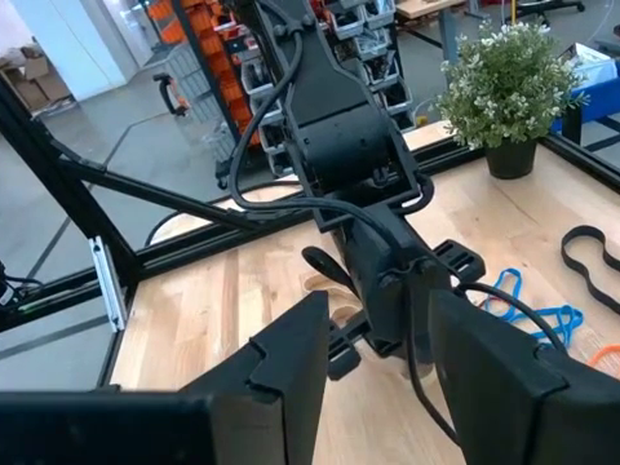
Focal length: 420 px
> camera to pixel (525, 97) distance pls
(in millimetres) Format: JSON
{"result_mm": 502}
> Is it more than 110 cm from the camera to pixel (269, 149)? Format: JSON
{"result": true}
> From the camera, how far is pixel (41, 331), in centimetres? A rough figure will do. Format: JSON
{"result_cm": 221}
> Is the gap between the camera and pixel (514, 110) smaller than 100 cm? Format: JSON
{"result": true}
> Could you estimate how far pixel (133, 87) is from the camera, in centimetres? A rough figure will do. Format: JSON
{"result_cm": 537}
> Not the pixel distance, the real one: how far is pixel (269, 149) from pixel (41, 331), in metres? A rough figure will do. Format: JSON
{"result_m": 1.50}
